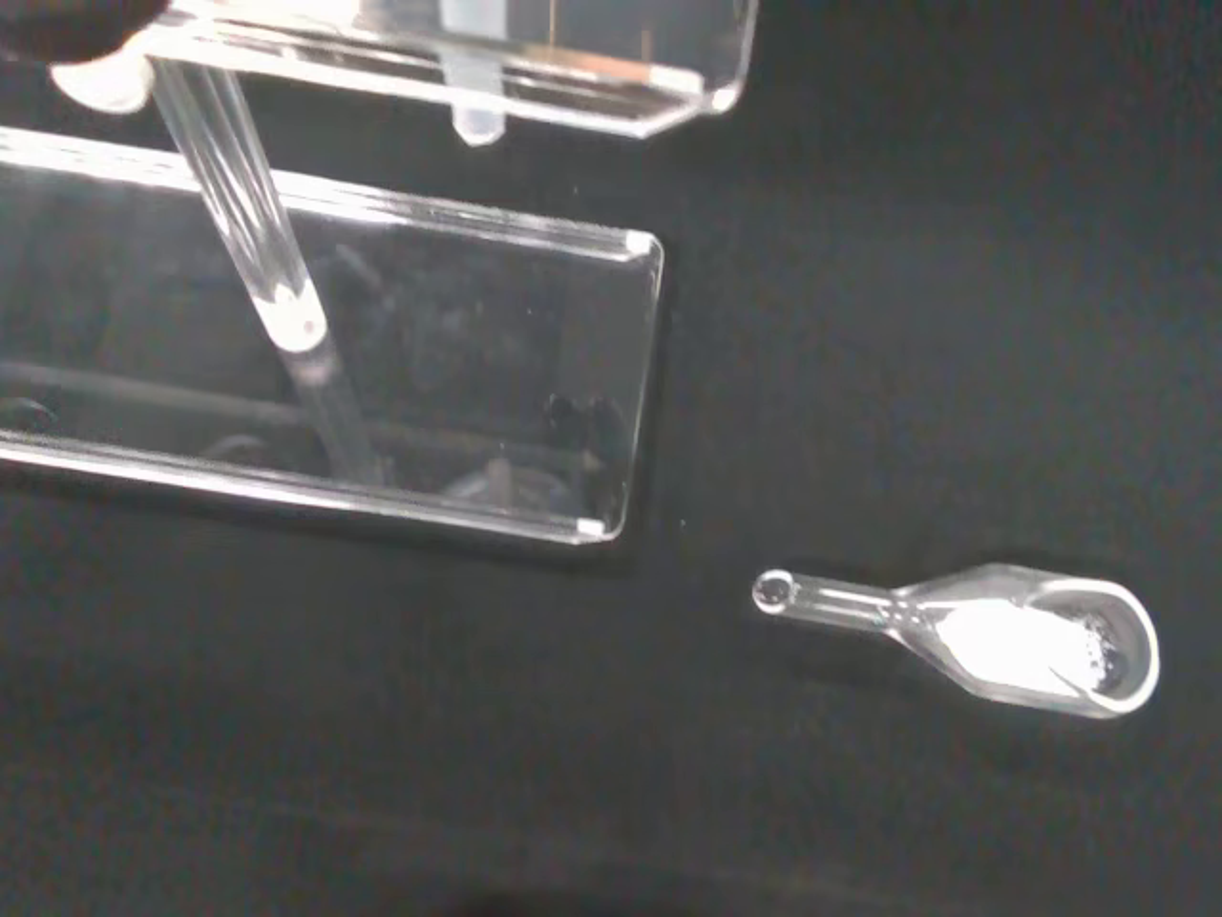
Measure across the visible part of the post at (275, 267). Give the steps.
Physical span ≈ 1.6 cm
Edges: (244, 283), (302, 255)
Apparent span = √((302 - 244)² + (283 - 255)²) = 64 px
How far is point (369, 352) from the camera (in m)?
0.337
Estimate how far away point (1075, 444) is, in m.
0.346
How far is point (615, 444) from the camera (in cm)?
33.4
